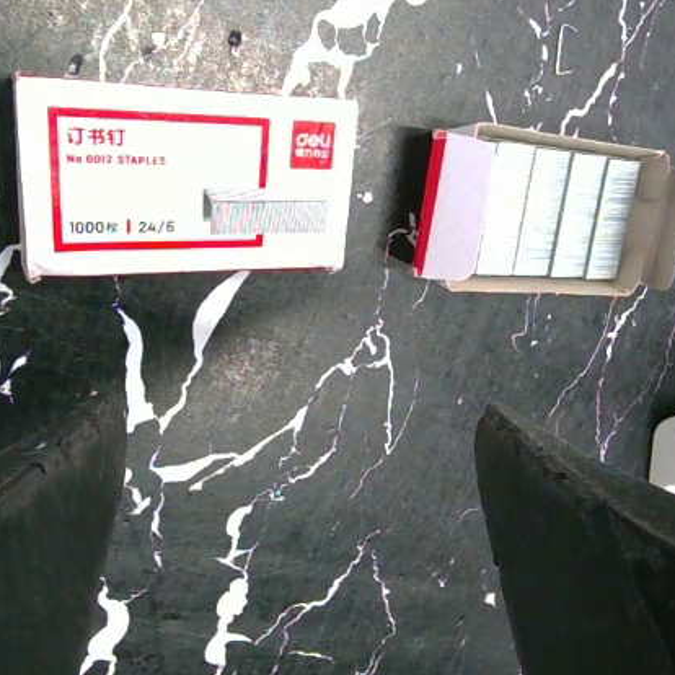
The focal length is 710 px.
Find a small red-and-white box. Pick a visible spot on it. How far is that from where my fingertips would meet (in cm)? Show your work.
Where the fingertips would meet: at (297, 417), depth ≈ 14.9 cm
Small red-and-white box: at (180, 180), depth ≈ 14.0 cm
Forward = object depth − fingertip depth = 14.0 − 14.9 = -0.9 cm
Right of the fingertips ≈ -2.3 cm
Down from the fingertips ≈ -4.8 cm
Total distance = √(forward² + right² + down²) = √((-0.9)² + (-2.3)² + (-4.8)²) = 5.4 cm
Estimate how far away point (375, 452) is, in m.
0.20
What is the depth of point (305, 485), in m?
0.20
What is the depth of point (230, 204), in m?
0.15
